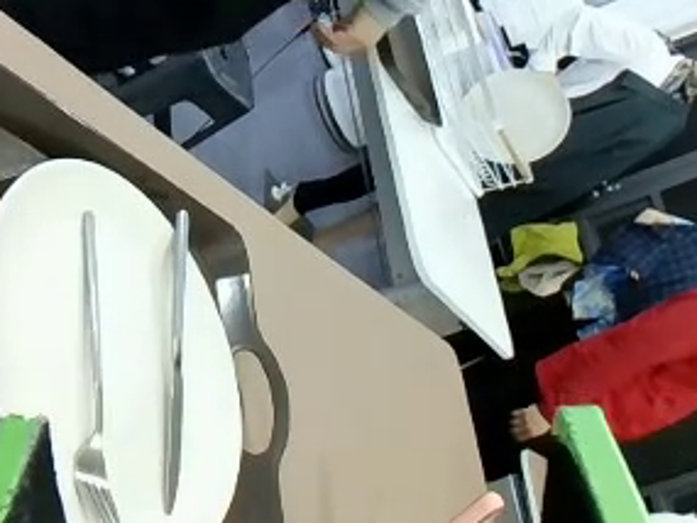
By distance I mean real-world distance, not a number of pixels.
1. How far is pixel column 169, row 384 to pixel column 436, row 443?
23.9 inches.
2. Estimate the real-world distance between pixel column 103, row 272 and pixel column 189, row 164.
7.7 inches.
3. Tell me: pixel column 189, row 164 or pixel column 169, row 384, which is nearer the camera?
Pixel column 169, row 384.
4. In terms of distance to the camera, which is greater: pixel column 436, row 443 or pixel column 468, row 177?
Pixel column 468, row 177.
5. At what distance from the camera does pixel column 191, row 519 appear?
21.4 inches.
6. Which is closer to the camera if you compare pixel column 165, row 145 and pixel column 103, row 272?
Pixel column 103, row 272.
